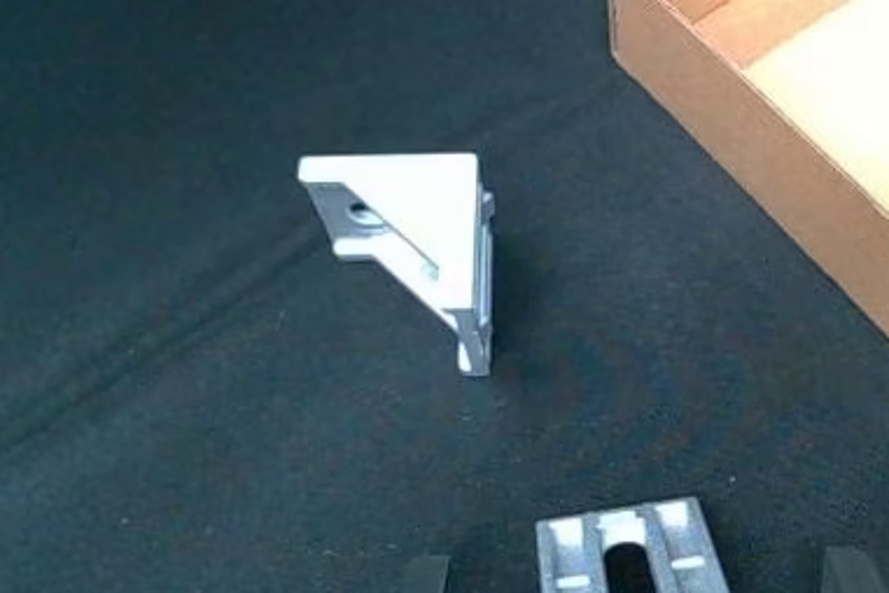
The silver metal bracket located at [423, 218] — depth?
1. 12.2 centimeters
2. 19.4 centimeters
2.
